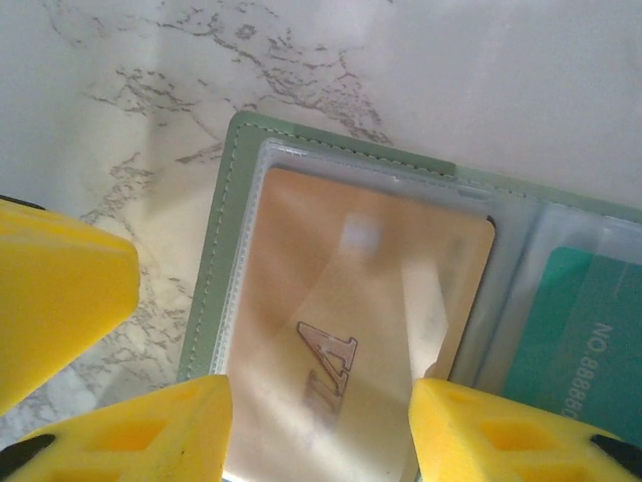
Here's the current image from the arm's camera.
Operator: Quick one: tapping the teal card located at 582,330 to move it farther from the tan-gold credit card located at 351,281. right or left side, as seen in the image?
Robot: Left
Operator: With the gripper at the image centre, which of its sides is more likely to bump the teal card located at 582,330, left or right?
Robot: Right
